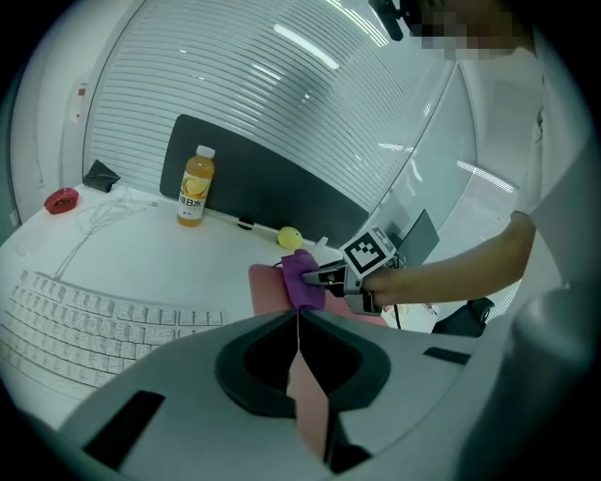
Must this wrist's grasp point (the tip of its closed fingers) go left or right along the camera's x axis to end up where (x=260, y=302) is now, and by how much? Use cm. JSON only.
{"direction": "left", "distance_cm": 8.2}

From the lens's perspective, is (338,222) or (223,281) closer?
(223,281)

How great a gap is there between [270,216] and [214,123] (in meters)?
0.339

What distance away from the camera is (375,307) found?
0.790ft

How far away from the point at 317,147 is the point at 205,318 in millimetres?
535

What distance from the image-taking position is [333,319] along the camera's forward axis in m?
0.085

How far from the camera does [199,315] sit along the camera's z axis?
6.06 inches

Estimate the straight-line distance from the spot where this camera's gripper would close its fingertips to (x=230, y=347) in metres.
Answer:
0.069

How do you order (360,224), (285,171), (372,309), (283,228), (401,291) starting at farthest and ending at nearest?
1. (360,224)
2. (283,228)
3. (285,171)
4. (372,309)
5. (401,291)

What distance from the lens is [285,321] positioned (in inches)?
3.50

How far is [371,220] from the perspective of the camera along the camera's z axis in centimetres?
71.2

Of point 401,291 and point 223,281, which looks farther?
point 223,281

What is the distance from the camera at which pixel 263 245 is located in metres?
0.431

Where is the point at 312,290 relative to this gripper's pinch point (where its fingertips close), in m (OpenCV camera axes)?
(0.025, 0.060, 0.208)

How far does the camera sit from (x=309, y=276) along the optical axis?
302 mm

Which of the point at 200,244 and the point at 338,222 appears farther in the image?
the point at 338,222

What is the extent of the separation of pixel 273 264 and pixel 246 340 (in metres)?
0.326

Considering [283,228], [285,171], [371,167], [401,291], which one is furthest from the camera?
[371,167]

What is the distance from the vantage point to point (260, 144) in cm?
36.8

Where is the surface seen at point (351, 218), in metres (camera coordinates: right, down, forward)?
(0.243, -0.107, 0.616)

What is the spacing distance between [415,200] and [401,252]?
37.9cm

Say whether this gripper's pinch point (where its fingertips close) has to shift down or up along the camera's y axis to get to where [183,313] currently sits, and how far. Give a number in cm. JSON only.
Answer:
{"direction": "down", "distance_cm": 3.9}

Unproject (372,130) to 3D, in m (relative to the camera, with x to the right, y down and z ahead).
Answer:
(0.290, -0.438, 0.431)

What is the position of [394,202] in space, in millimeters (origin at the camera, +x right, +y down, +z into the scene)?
(555, -227, 706)

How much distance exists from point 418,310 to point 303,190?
0.973 meters

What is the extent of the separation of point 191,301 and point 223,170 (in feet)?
1.105

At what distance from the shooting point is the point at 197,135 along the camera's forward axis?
265mm
